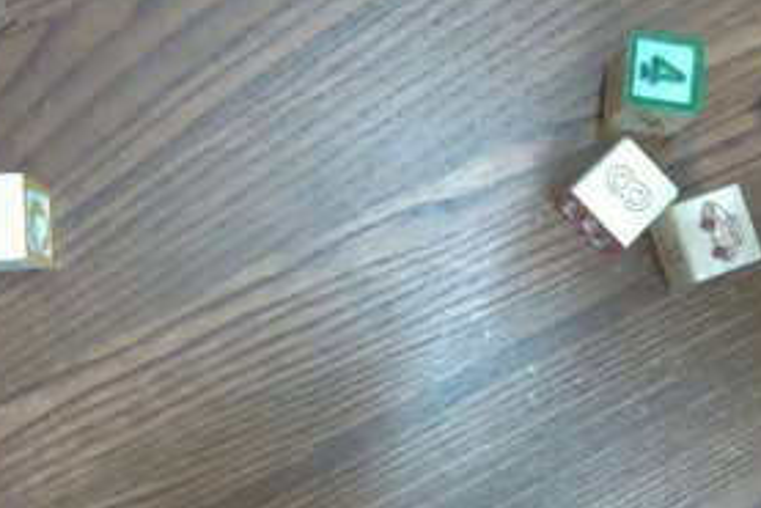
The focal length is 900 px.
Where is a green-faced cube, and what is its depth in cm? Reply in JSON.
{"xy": [657, 67], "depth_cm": 33.6}
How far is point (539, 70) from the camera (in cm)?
36.1
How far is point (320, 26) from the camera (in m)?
0.35
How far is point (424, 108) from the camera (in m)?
0.35
